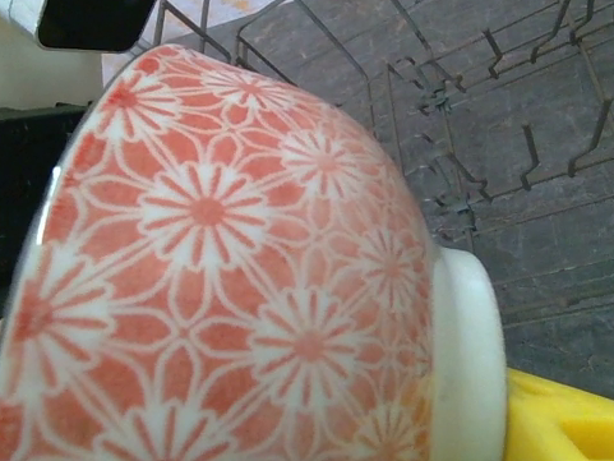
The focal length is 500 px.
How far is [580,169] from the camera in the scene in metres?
0.362

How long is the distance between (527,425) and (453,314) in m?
0.017

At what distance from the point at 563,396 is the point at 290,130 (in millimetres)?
59

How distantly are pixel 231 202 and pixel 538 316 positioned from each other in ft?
1.107

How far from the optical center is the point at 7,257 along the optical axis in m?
0.137

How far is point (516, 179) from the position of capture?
0.393 metres

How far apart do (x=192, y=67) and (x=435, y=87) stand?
434 millimetres

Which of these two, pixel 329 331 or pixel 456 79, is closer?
pixel 329 331

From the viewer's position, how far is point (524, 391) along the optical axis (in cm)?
8.0

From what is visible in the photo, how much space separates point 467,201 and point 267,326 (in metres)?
0.378

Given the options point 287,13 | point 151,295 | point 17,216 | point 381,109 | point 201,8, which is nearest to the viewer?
point 151,295

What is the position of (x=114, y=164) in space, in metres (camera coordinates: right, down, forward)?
(-0.025, -0.008, 0.063)

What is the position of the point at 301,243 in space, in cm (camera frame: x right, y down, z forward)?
(-0.1, 0.2, 6.6)

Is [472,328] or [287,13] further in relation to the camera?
[287,13]

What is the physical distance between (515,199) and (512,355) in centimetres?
11.8

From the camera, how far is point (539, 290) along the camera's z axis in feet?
1.165

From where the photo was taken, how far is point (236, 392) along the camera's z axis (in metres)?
0.058

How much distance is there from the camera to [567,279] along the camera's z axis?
346 mm

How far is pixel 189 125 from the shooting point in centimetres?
6.9

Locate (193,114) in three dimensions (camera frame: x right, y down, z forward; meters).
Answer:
(-0.016, -0.017, 0.071)

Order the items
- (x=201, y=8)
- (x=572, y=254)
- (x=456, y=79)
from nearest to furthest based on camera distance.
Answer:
(x=572, y=254) → (x=456, y=79) → (x=201, y=8)

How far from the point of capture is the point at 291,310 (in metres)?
0.062

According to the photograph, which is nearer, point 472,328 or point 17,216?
point 472,328
